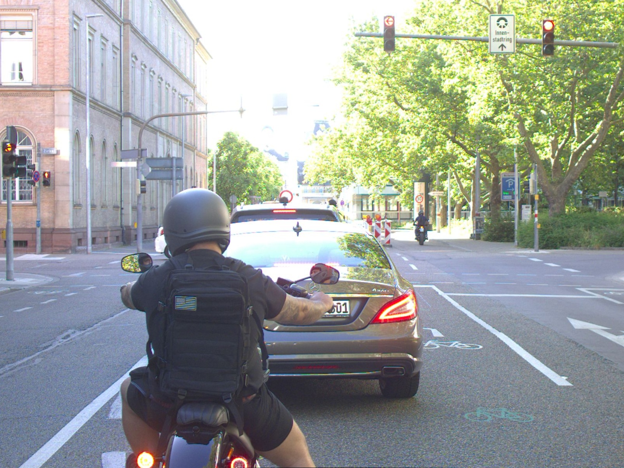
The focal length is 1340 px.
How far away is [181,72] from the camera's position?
251 feet

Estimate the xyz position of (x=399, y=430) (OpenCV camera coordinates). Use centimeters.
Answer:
(61, 136, 931)

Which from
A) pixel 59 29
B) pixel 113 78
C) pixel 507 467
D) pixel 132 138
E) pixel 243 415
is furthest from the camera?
pixel 132 138

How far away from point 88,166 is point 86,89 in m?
3.44

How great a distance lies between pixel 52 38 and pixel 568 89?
64.5ft

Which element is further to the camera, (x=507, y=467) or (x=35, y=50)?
(x=35, y=50)

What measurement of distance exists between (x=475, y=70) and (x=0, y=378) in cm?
4950

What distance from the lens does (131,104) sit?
60.1 meters

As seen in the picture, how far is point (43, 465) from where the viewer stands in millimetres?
8296

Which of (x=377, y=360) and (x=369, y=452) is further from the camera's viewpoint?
(x=377, y=360)

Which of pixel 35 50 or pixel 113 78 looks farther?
pixel 113 78

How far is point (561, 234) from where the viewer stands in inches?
2162

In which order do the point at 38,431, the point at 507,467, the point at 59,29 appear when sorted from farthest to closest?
the point at 59,29, the point at 38,431, the point at 507,467

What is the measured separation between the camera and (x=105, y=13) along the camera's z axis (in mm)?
48542

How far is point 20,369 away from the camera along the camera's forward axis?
1336 cm

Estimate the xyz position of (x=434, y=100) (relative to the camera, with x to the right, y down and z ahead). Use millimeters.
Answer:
(6458, -6955, 70241)

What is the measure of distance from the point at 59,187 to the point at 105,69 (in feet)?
24.2

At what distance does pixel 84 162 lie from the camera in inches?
1935

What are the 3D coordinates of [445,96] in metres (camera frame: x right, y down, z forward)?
(7.02, -7.21, 70.37)

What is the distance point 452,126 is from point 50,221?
31026 mm

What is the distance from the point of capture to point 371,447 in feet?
28.4

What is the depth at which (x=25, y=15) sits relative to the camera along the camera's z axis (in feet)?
159

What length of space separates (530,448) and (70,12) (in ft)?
137
